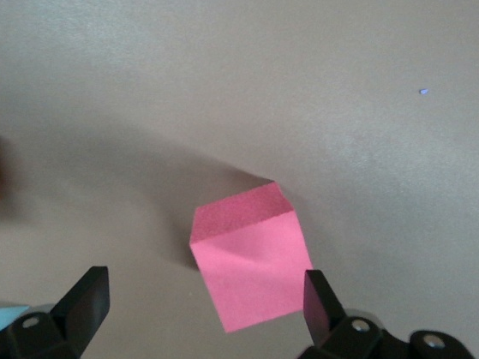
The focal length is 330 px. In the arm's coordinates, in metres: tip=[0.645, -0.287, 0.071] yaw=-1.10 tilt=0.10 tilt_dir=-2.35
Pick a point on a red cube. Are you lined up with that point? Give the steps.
Red cube: at (251, 264)
Spot straight below the gripper: (208, 270)
Gap right in the image ≈ 0.024 m
Gap up in the image ≈ 0.003 m
Image right, in the arm's axes = (cos(yaw), sin(yaw)) = (cos(-1.10), sin(-1.10)) = (0.454, -0.891)
Image up, in the arm's axes = (-sin(yaw), cos(yaw)) = (0.891, 0.454)
Move = gap right · image right + gap up · image up = 0.024 · (0.454, -0.891) + 0.003 · (0.891, 0.454) = (0.014, -0.020) m
Goal = tip + move = (0.645, -0.287) + (0.014, -0.020) = (0.659, -0.307) m
Distance to move = √(0.014² + (-0.020)²) = 0.024 m
Lined up (within 0.02 m)? 0.024 ≥ 0.02, so no
